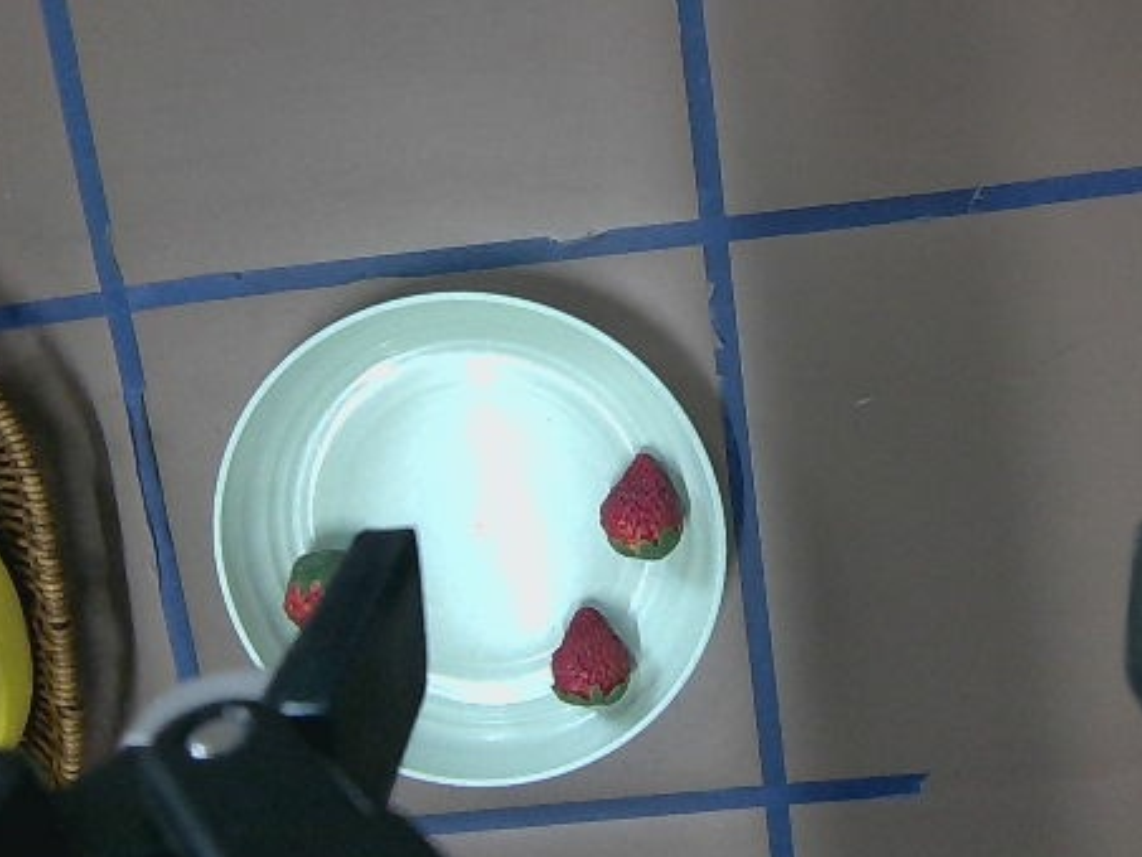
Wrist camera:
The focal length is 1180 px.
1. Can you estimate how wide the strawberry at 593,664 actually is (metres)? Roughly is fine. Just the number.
0.03
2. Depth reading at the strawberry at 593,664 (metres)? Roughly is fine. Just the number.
0.46
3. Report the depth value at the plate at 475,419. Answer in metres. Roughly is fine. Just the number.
0.46
